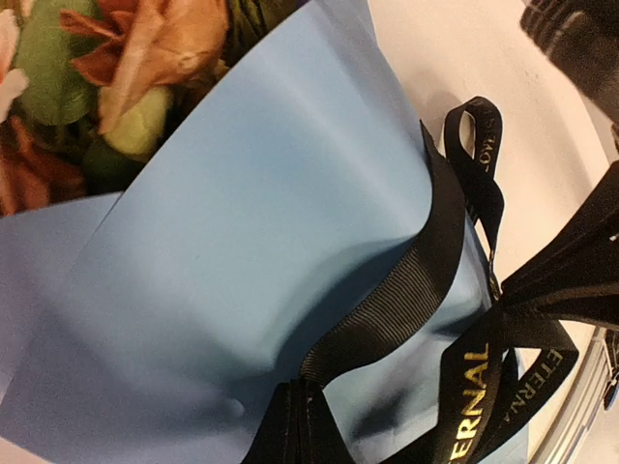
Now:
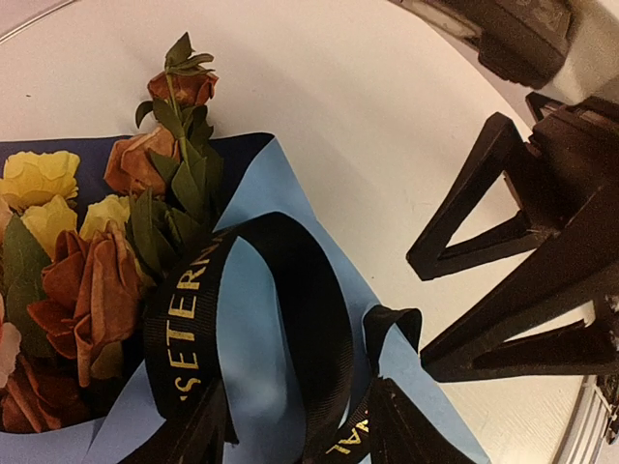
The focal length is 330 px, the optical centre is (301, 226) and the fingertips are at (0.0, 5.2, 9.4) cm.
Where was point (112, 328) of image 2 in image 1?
[185, 37]
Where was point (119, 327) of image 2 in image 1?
[193, 41]
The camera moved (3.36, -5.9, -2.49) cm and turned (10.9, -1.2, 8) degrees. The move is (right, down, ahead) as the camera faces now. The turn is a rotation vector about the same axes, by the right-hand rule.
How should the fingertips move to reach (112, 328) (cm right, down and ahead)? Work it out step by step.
Match in image 1: (185, 37)
Lens distortion: too large to triangulate
Depth ≈ 9.3 cm
Right of the camera ≈ -6.2 cm
Down from the camera ≈ 3.4 cm
Offset = (right, down, depth) − fingertips = (-6.2, 3.4, 9.3) − (0.0, 5.2, 9.4) = (-6.2, -1.8, -0.1) cm
Between the fingers? no
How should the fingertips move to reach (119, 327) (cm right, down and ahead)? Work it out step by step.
Match in image 1: (193, 41)
Lens distortion: too large to triangulate
Depth ≈ 9.5 cm
Right of the camera ≈ -6.1 cm
Down from the camera ≈ 3.4 cm
Offset = (right, down, depth) − fingertips = (-6.1, 3.4, 9.5) − (0.0, 5.2, 9.4) = (-6.1, -1.8, 0.1) cm
Between the fingers? no
